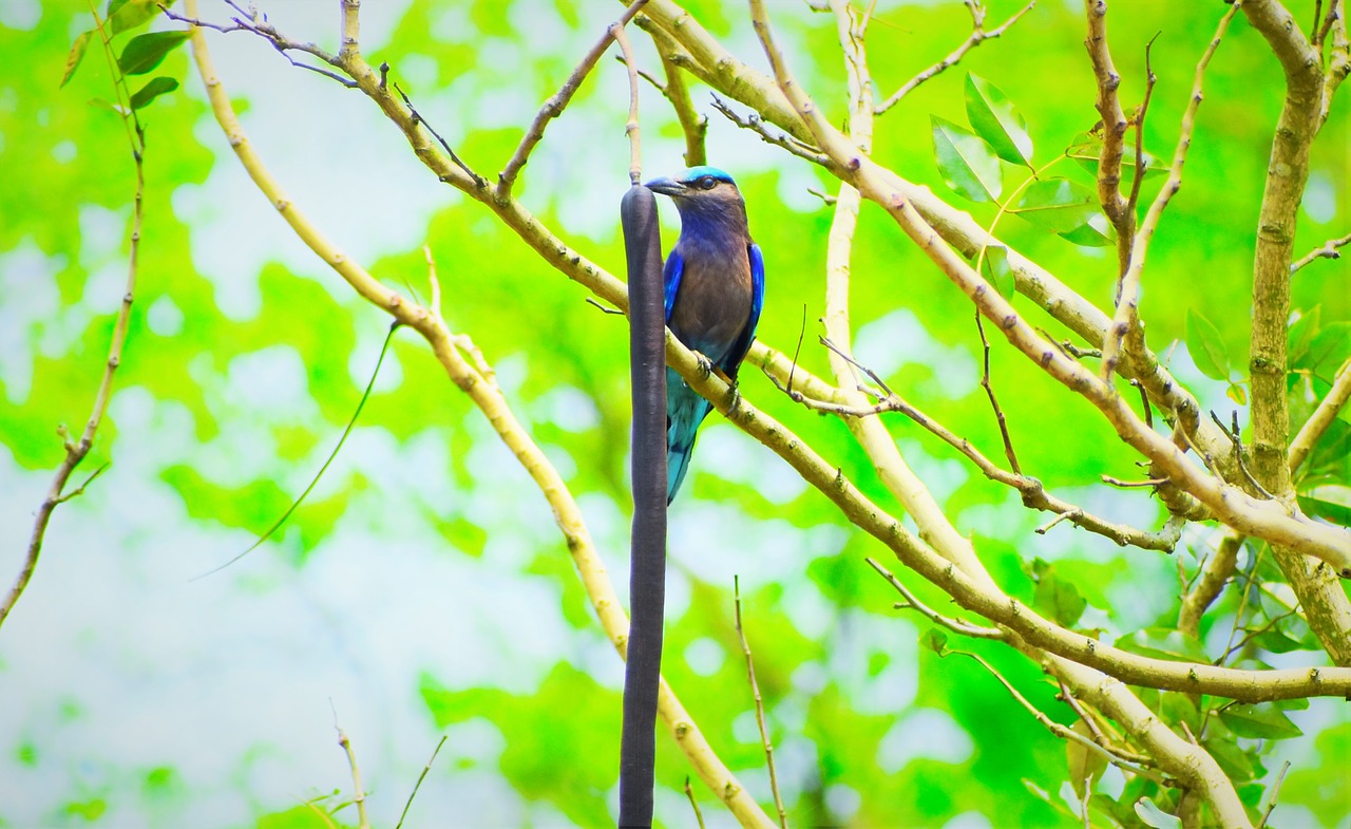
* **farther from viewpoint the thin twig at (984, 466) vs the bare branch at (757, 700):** bare branch
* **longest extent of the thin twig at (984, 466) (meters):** 0.3
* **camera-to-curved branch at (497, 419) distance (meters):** 1.4
